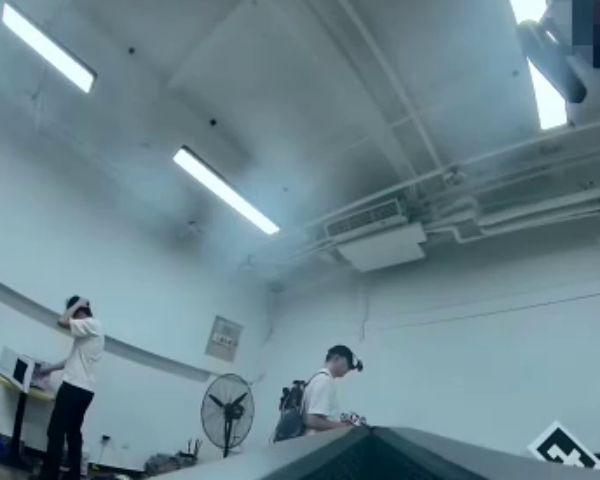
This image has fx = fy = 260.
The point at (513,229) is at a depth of 1.841 m.
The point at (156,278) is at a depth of 3.320 m.
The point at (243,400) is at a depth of 2.529 m.
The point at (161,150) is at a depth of 3.092 m.
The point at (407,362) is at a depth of 2.277 m.
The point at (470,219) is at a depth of 2.117 m.
